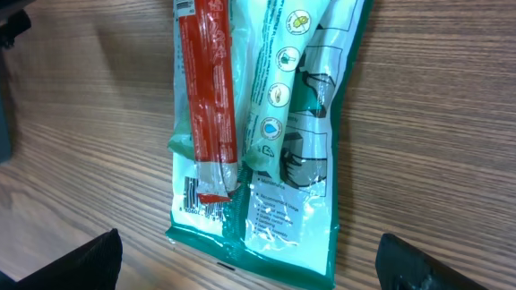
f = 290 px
> Give the lateral move that would center the gripper on the green package at pixel x=266, y=232. Report lengths in millimeters.
Something like 12 millimetres to the right.
> What's the lateral misalignment of the barcode at pixel x=207, y=209 relative to the jaws, in millimeters?
It comes to 33 millimetres to the left.
> find the forward offset of the green package at pixel x=266, y=232 from the fingertips along the approach axis
Report lengths in millimeters.
85 millimetres.
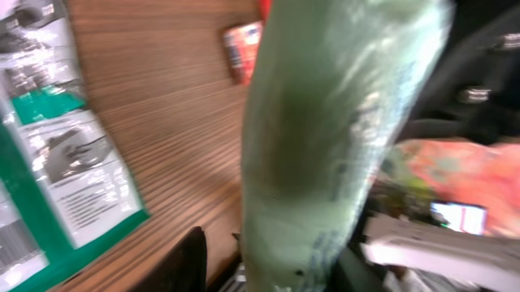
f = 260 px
> Give the lateral move that would center the gripper on the barcode at pixel x=19, y=246. Report lengths in millimeters.
Something like 171 millimetres to the left.
> find the forward offset of the barcode at pixel x=19, y=246 from the fingertips along the approach axis
Report lengths in millimeters.
65 millimetres.
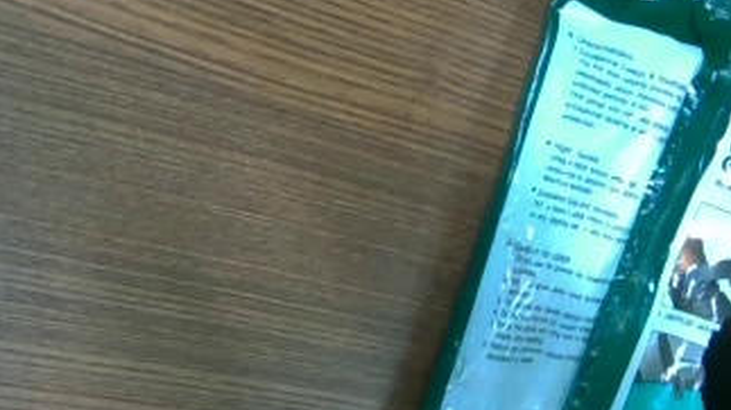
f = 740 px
> Give the lateral move that would center the gripper on the green package at pixel x=691, y=114. Report lengths in millimeters.
Something like 123 millimetres to the right.
> find the forward offset of the green package at pixel x=691, y=114 from the fingertips along the approach axis
Report lengths in millimeters.
145 millimetres.
